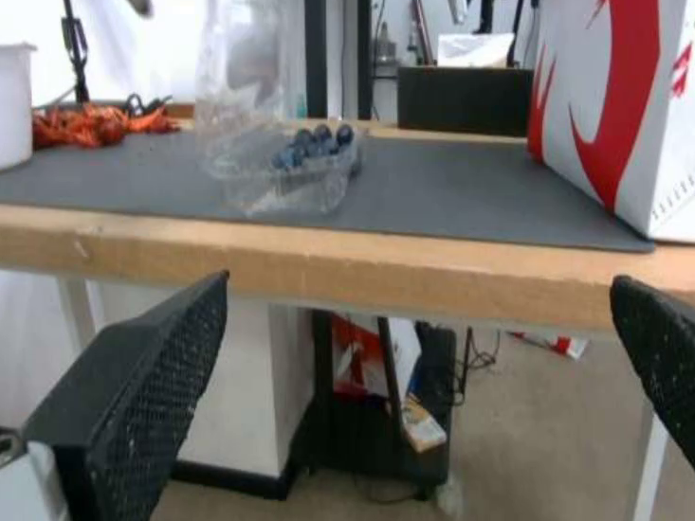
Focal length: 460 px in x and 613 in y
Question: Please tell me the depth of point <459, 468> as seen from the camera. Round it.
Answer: 1.30 meters

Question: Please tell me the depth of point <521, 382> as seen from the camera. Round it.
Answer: 1.63 meters

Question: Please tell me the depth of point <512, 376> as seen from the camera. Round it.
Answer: 1.66 meters

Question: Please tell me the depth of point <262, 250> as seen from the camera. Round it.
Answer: 0.29 meters

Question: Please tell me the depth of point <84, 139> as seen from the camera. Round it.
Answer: 0.61 meters

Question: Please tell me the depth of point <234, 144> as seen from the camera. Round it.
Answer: 0.32 meters

